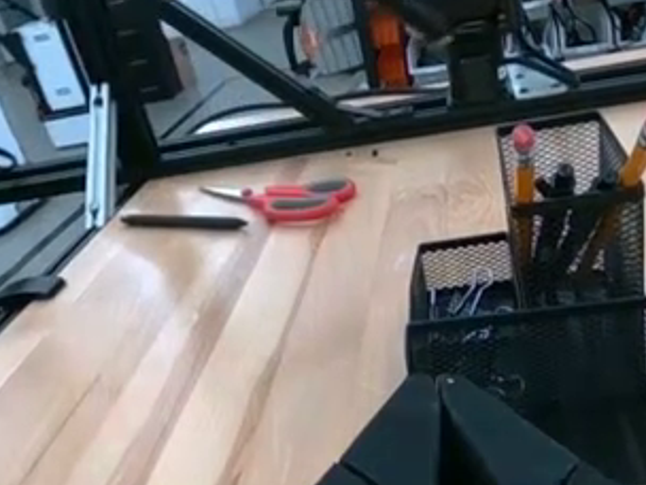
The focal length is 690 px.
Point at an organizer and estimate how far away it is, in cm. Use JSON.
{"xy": [562, 279], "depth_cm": 30.3}
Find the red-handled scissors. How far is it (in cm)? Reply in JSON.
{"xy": [307, 201], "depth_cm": 57.5}
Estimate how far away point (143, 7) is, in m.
0.66
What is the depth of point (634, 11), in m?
2.11
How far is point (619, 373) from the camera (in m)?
0.30
